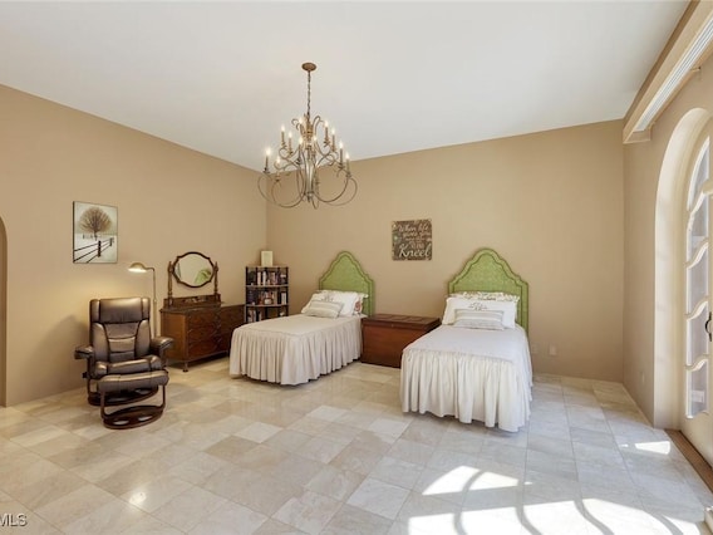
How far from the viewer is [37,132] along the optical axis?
3.57 meters

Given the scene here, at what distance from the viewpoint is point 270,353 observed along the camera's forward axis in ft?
13.5

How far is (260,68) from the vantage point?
3056 millimetres

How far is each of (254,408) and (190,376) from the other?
1.49 metres

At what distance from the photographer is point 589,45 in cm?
280

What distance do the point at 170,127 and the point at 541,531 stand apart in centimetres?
523

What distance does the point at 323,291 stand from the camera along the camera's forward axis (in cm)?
566

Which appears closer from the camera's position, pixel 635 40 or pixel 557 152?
pixel 635 40

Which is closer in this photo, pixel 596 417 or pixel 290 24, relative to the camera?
pixel 290 24

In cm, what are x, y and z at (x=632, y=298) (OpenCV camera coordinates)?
(290, 33, 387)

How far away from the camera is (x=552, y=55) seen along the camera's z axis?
2.94 metres

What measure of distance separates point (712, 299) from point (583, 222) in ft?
6.35

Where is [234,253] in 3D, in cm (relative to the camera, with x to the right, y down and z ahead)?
(-210, -25, 595)

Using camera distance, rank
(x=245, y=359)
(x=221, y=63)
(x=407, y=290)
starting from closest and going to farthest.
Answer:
(x=221, y=63)
(x=245, y=359)
(x=407, y=290)

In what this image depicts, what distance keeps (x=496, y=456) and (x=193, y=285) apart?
4490mm

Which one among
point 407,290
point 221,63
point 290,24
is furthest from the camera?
point 407,290

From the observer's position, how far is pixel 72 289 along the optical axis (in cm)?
388

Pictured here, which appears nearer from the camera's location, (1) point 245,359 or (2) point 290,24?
(2) point 290,24

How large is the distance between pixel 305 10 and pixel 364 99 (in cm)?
136

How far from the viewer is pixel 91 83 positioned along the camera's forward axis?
3.29 m

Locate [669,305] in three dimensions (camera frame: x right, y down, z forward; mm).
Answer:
(2635, 324, 3104)

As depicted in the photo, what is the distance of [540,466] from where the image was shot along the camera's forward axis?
253 centimetres

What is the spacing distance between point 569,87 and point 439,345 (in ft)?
9.05
